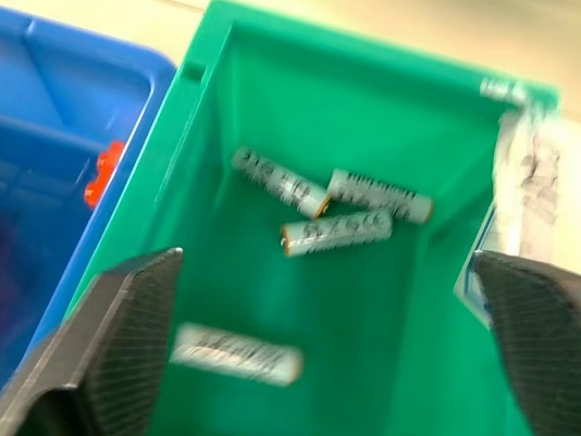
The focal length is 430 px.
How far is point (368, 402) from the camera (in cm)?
17.8
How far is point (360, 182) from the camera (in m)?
0.207
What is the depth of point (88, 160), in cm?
20.7
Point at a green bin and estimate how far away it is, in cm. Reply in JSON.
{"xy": [399, 409], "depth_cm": 17.6}
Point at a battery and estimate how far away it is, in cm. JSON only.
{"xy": [296, 191], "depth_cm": 20.2}
